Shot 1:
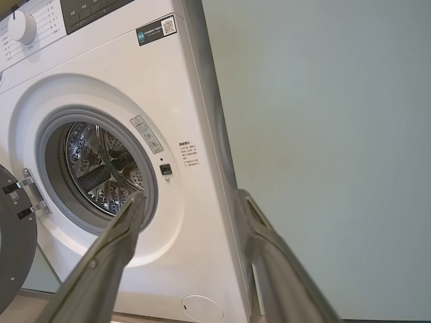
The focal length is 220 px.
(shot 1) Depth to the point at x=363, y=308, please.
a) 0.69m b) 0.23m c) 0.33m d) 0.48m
d)
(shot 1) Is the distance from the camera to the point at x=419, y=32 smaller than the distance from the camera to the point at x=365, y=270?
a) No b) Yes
b)
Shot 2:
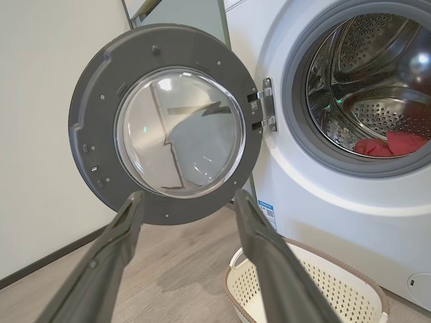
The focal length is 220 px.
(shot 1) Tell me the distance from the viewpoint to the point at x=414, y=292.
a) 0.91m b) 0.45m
b)
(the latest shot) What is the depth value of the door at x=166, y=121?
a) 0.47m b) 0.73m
a)
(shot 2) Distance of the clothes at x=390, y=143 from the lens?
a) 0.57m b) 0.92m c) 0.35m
a)
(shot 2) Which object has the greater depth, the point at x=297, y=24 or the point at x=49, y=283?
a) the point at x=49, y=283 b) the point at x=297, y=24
a)
